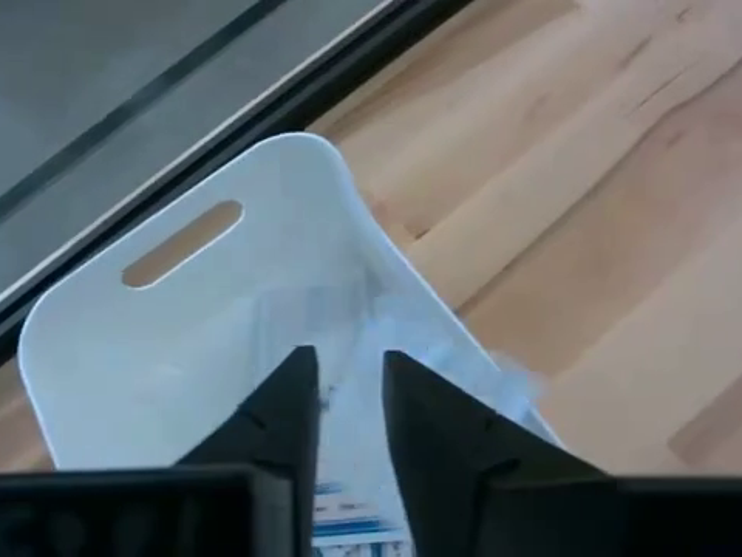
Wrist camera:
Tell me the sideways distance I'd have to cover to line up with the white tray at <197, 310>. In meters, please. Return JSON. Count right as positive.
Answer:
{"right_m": -0.064}
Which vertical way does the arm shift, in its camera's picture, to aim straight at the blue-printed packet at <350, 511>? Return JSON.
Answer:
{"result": "down"}
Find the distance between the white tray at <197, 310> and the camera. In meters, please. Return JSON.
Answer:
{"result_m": 0.240}
